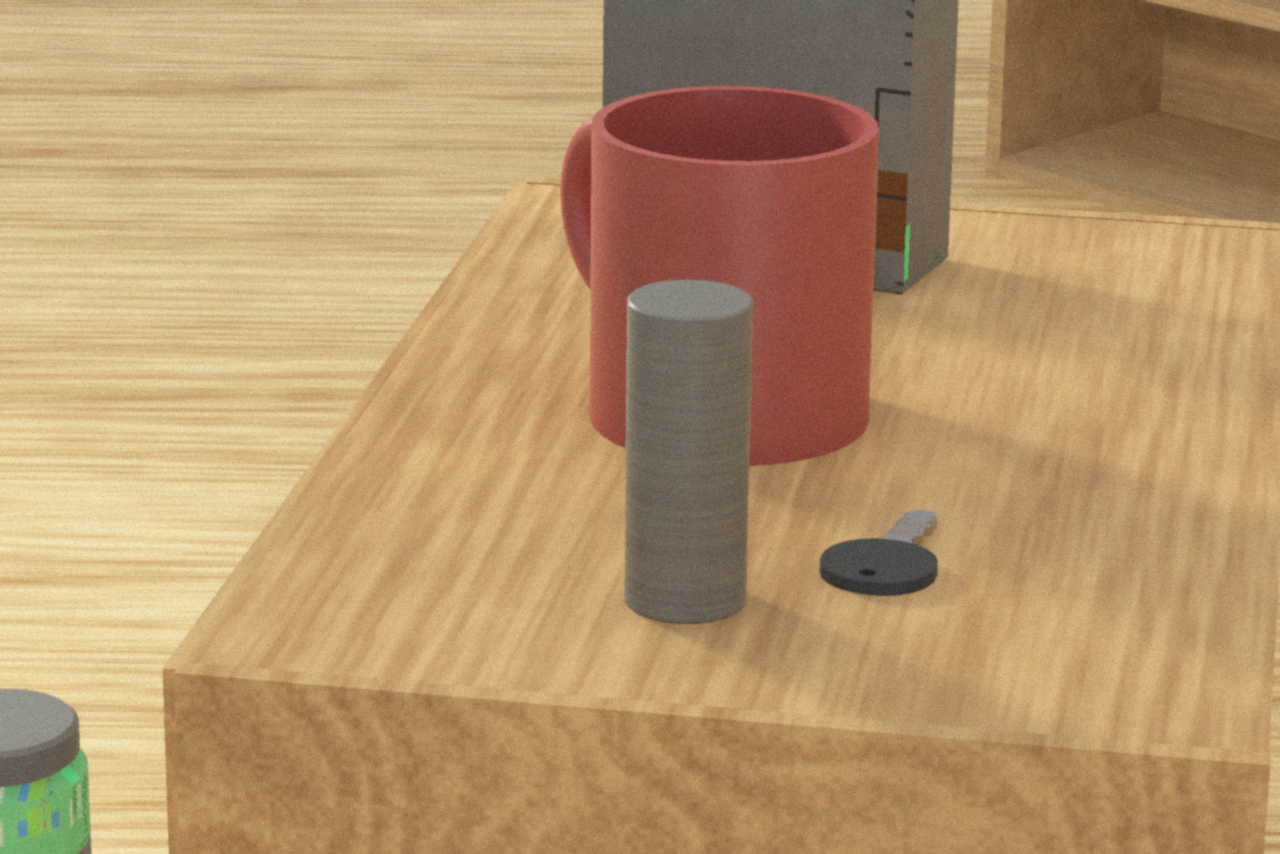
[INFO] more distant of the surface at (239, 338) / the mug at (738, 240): The surface at (239, 338).
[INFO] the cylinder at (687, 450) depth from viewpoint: 0.84 m.
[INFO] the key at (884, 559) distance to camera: 0.88 m.
